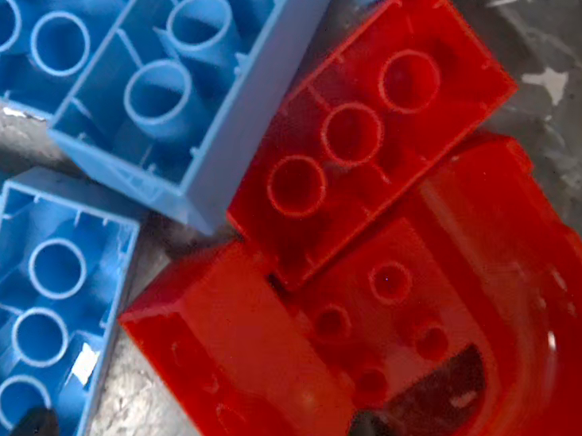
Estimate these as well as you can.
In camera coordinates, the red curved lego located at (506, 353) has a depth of 0.14 m.
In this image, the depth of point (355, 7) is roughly 0.13 m.
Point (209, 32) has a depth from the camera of 0.10 m.
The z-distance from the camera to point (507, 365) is 0.15 m.
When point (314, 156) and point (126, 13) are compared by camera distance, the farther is point (314, 156).
